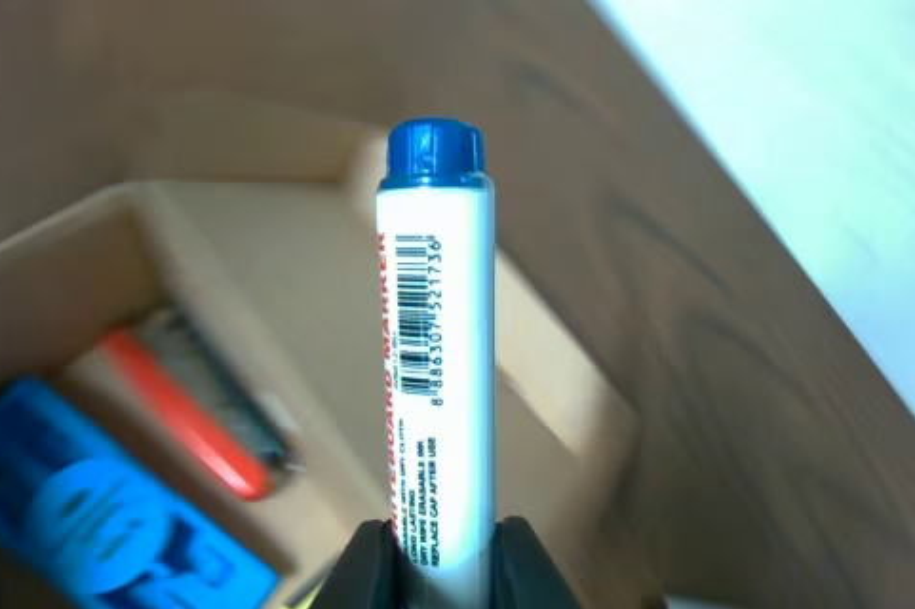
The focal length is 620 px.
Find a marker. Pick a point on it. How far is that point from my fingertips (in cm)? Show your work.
Where the fingertips would meet: at (451, 566), depth ≈ 9.5 cm
Marker: at (434, 191), depth ≈ 6.7 cm
Ahead = object depth - fingertip depth = 6.7 - 9.5 = -2.8 cm
Right of the fingertips ≈ -0.2 cm
Down from the fingertips ≈ -5.1 cm
Distance = √(ahead² + right² + down²) = √((-2.8)² + (-0.2)² + (-5.1)²) = 5.8 cm
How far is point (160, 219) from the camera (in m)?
0.230
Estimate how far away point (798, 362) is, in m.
0.396
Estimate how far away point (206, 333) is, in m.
0.311
